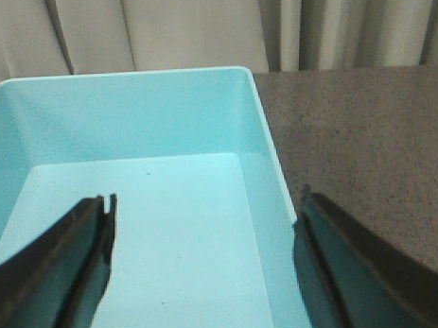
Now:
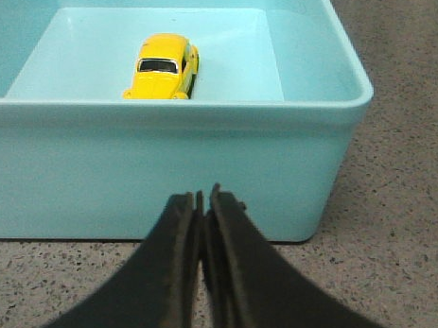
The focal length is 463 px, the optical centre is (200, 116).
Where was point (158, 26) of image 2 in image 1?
[132, 184]
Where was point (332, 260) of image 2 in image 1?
out of view
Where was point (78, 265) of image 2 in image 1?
out of view
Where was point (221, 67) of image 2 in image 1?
[198, 236]
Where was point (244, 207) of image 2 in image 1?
out of view
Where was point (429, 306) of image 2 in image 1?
out of view
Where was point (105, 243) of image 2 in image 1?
out of view
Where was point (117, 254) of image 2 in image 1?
out of view
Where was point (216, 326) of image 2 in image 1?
on the gripper
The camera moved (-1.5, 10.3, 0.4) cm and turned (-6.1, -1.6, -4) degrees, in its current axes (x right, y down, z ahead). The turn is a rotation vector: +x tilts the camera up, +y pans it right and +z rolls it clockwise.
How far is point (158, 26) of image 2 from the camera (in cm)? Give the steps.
Same point in image 1: (132, 184)
Lens distortion: small
With the camera's turn undone = (132, 184) rotated by (6.1, 1.6, 4) degrees = (143, 130)
Disparity in y = 130 - 26 = 104 px
Pixels from centre = 130 - 116 = 14 px
Depth = (focal length * move down - pixels from centre * move ahead) / disparity = (463 * 10.3 - 14 * 0.4) / 104 = (4768.9 - 5.6) / 104 = 4763.3 / 104 = 45.8 cm
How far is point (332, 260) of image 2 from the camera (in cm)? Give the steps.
Same point in image 1: out of view, so can't triangulate
Estimated depth ~ 24.9 cm
